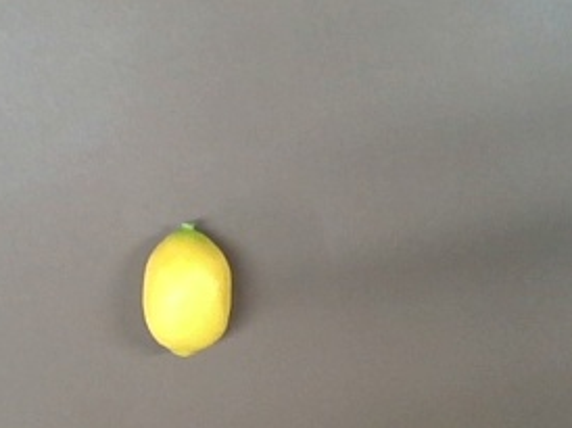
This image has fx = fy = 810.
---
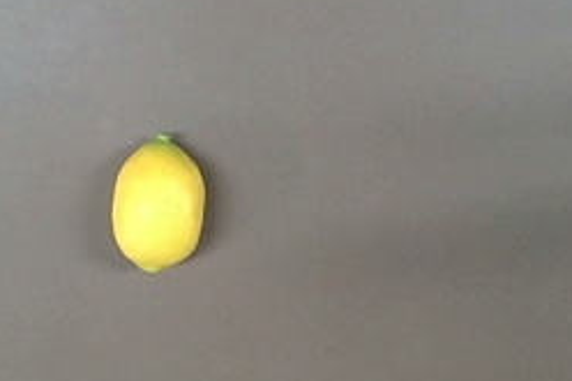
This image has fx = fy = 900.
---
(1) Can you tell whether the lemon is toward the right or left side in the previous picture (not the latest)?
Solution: left
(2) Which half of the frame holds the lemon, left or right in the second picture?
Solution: left
